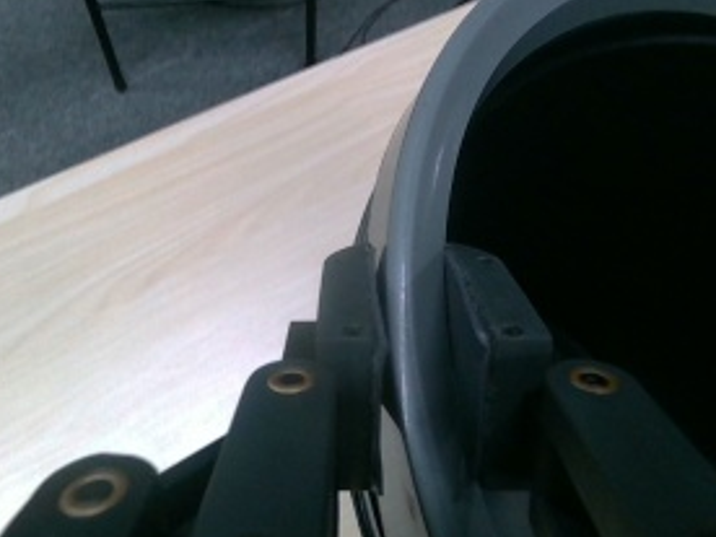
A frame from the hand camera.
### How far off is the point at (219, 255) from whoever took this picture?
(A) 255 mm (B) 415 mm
(B) 415 mm

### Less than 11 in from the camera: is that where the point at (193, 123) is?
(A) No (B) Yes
(A) No

